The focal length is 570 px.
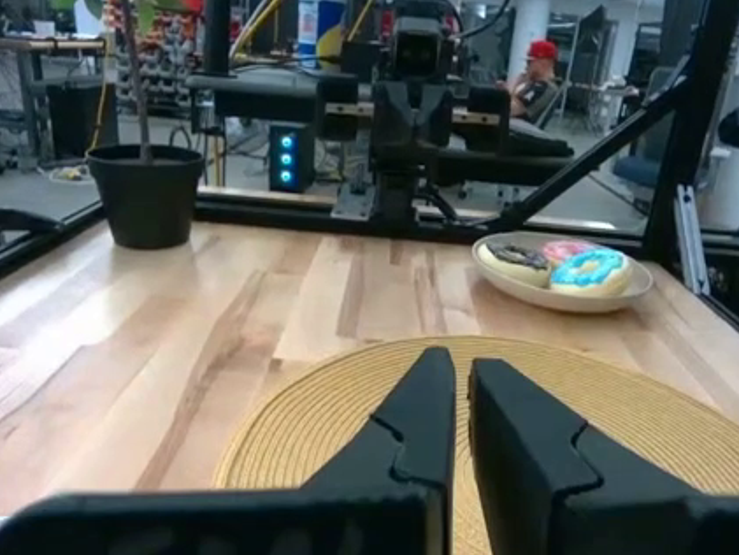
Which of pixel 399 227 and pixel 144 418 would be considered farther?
pixel 399 227

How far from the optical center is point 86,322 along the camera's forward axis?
0.390m

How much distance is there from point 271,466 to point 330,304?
162mm

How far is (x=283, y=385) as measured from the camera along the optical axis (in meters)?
0.335

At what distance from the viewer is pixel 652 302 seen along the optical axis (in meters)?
0.468

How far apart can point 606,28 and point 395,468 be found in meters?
3.294

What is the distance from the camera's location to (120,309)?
405mm

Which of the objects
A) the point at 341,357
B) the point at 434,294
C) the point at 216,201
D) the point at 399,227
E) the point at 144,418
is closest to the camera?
the point at 144,418

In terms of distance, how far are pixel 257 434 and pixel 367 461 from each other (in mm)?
253

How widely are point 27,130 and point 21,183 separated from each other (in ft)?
2.010

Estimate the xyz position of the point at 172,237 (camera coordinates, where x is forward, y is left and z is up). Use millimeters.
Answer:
(528, 176, 36)

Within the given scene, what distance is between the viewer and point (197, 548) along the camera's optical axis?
36mm

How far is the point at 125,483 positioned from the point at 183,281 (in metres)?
0.200

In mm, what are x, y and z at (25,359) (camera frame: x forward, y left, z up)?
(352, 203, -48)

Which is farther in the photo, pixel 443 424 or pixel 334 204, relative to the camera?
pixel 334 204

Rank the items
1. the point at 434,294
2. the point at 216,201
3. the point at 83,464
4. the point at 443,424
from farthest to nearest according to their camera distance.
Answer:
the point at 216,201
the point at 434,294
the point at 83,464
the point at 443,424

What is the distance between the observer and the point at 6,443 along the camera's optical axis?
291 millimetres

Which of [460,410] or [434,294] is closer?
[460,410]

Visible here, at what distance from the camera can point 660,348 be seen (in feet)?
1.309

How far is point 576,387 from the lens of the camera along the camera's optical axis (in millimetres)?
347

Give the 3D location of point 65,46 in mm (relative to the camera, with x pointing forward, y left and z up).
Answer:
(3187, 1634, 1249)

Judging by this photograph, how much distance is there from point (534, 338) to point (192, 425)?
236mm

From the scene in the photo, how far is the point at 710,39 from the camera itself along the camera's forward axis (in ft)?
2.032
